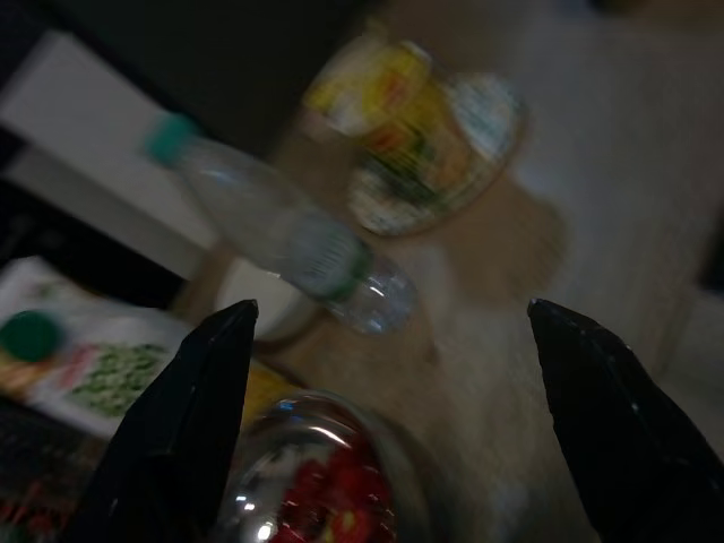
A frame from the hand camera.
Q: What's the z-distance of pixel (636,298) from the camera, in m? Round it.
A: Around 0.27 meters.
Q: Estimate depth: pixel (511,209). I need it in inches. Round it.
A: 14 inches or so.
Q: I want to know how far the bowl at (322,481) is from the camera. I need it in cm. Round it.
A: Its depth is about 28 centimeters.
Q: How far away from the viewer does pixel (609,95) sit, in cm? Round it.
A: It's roughly 34 centimeters from the lens.
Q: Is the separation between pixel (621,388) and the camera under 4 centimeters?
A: No.
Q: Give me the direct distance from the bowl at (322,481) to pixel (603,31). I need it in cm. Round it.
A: The distance is about 41 centimeters.
